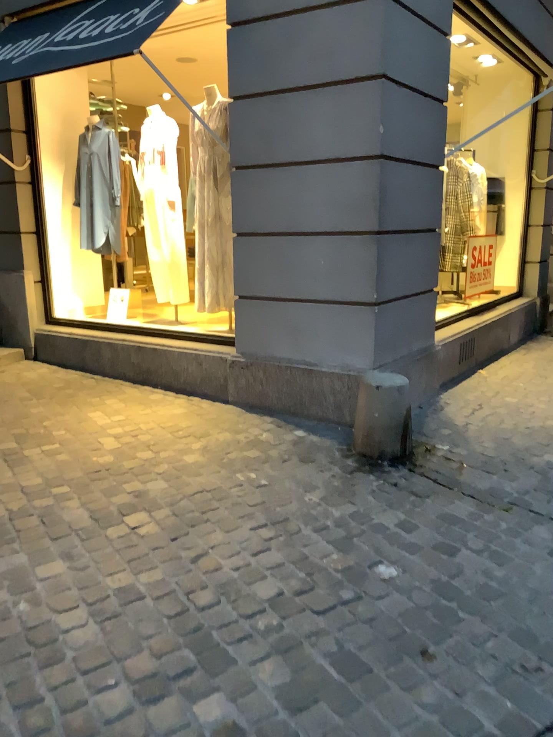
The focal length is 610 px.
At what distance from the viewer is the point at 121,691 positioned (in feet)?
5.63

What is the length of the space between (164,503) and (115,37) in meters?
2.85

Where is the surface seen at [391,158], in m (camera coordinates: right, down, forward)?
(0.70, -1.21, 3.68)

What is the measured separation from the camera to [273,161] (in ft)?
12.2

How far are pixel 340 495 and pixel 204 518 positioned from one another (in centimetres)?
66

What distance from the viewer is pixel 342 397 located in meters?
3.75

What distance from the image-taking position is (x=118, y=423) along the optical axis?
3764mm

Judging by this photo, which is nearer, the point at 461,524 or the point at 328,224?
the point at 461,524

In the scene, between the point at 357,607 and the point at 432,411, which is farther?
the point at 432,411

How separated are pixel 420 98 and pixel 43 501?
10.4 ft

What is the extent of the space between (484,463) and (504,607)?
126 centimetres

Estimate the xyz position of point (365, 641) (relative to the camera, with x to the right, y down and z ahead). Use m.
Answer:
(0.28, 0.89, 1.93)

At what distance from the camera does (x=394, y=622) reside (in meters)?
2.03

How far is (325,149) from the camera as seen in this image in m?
3.52

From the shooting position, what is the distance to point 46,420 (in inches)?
151

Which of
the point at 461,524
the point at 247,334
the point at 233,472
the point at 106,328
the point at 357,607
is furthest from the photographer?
the point at 106,328

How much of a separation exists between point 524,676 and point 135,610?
1.23 metres

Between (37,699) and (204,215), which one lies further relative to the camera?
(204,215)

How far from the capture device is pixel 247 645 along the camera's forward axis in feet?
6.27

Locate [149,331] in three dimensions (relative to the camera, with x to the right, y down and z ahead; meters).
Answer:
(-0.98, -0.23, 4.78)

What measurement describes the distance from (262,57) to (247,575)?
9.60 feet

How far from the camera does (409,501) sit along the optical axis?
2.86m

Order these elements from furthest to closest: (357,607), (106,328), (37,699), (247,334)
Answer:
(106,328), (247,334), (357,607), (37,699)
